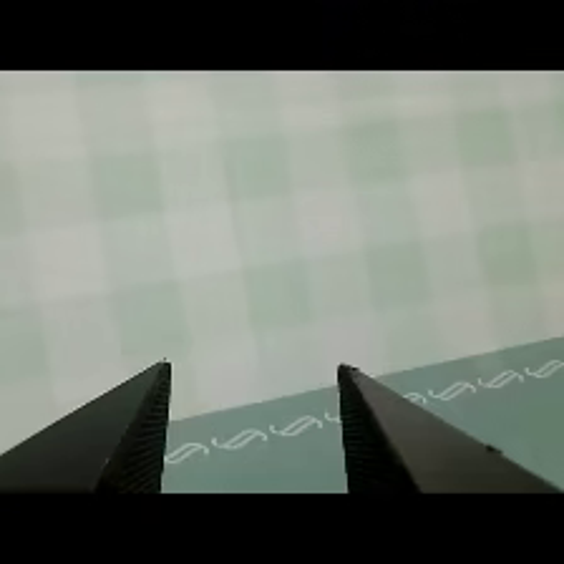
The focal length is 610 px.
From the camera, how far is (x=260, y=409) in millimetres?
362

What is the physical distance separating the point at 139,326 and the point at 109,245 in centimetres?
5.0

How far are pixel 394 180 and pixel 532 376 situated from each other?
0.160m

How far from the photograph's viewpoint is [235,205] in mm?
366

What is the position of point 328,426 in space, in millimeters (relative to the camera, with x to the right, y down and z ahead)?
(40, 82, 370)

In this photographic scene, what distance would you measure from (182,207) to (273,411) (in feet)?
0.437

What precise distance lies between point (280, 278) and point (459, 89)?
0.588 ft

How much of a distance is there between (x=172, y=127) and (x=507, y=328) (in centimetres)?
25.2

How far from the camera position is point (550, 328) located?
40.8 cm

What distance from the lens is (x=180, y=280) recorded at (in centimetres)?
35.6

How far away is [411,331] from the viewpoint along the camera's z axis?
38.6cm

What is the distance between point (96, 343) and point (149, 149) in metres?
0.117

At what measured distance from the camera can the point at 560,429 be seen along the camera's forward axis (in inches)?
15.91

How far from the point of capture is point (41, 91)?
1.129 ft

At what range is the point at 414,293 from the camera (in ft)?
1.274

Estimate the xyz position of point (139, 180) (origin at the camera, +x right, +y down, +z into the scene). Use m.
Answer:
(-0.072, -0.066, 0.354)

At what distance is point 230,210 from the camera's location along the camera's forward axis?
36.5cm

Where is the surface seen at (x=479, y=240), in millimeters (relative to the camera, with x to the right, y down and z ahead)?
(144, -34, 402)
